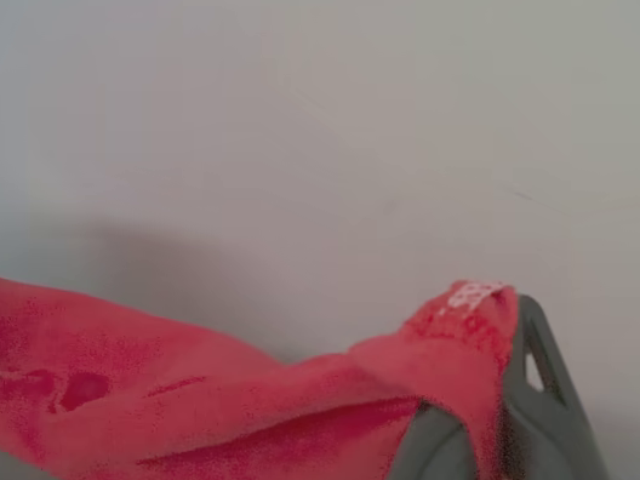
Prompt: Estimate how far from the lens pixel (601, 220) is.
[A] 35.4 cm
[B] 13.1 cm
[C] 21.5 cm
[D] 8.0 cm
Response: C

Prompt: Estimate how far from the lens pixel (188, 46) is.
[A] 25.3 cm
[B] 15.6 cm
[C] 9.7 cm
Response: A

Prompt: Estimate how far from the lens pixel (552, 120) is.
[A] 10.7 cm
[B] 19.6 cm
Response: B

